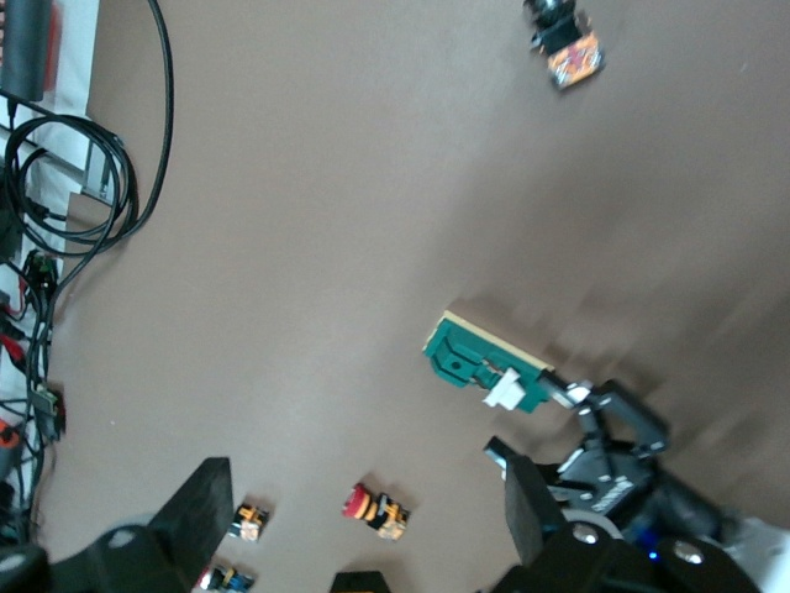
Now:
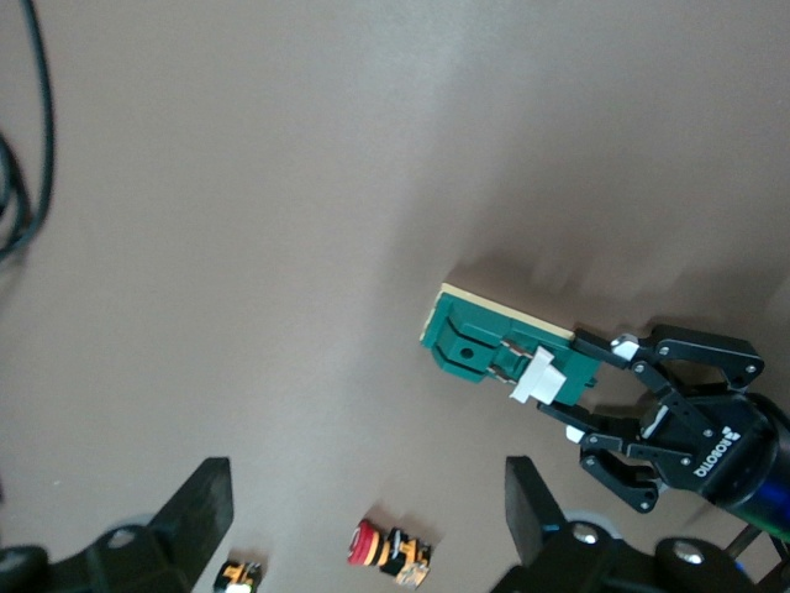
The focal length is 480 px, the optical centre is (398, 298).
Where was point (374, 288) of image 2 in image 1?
[393, 306]
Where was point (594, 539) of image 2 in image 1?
on the gripper
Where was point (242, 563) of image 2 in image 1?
[254, 507]
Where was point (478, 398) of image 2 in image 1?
[461, 399]
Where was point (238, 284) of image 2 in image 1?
[289, 289]
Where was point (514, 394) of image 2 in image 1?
[486, 400]
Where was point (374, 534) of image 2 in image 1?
[365, 495]
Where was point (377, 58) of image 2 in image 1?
[418, 145]
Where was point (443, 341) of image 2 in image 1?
[440, 354]
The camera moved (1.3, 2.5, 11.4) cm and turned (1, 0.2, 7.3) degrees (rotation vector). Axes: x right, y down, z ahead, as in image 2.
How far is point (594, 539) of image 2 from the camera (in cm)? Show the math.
Match in image 1: it moves with the camera, so can't triangulate
Depth by eye ≈ 10.2 cm
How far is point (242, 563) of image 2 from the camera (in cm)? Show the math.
Match in image 1: (254, 507)
Lens distortion: small
Without the rotation = (254, 507) rotated by (-1, -0.2, -7.3) degrees = (280, 534)
Parallax in x = 280 − 242 = 38 px
Pixels from centre = 280 − 398 = -118 px
Depth = (focal length × move right − pixels from centre × move ahead) ÷ parallax = (480 × 1.3 − (-118) × 11.4) ÷ 38 = (624 − (-1345.2)) ÷ 38 = 1969.2 ÷ 38 = 51.8 cm
